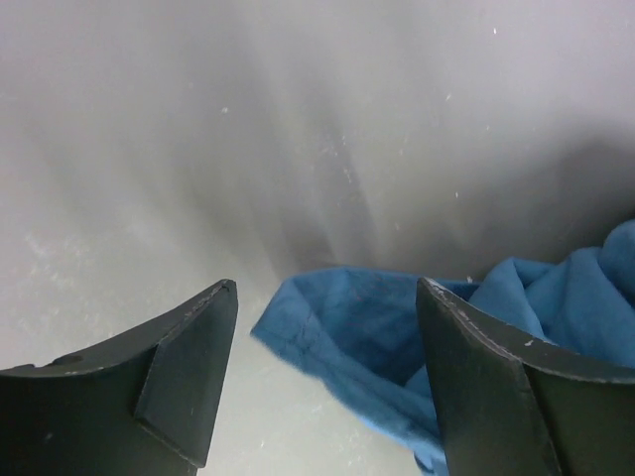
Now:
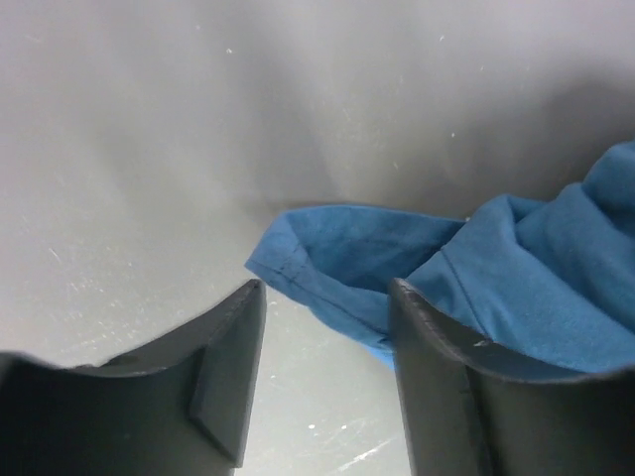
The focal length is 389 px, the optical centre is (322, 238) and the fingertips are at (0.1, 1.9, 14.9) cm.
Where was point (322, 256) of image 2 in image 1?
[329, 322]
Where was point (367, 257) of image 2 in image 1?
[366, 321]
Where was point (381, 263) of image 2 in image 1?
[381, 327]
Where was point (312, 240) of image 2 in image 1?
[318, 306]
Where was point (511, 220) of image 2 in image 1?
[520, 285]
